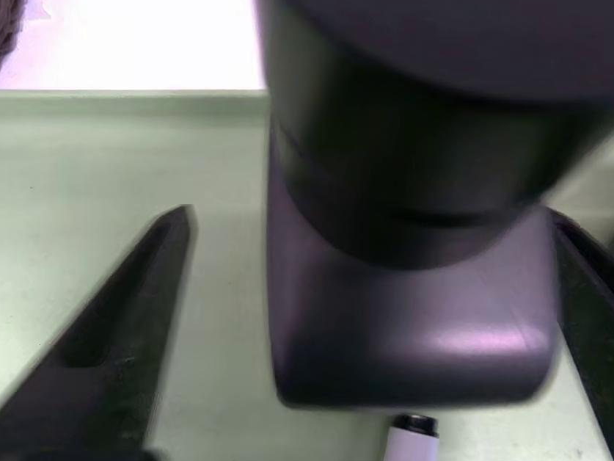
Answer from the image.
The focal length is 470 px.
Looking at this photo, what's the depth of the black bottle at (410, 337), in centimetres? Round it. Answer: 7
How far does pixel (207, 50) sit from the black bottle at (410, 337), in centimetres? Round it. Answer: 16
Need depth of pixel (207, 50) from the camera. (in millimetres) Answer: 186
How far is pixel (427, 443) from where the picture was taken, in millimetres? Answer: 133
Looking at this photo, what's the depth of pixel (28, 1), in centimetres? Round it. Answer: 19
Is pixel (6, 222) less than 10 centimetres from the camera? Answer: Nope
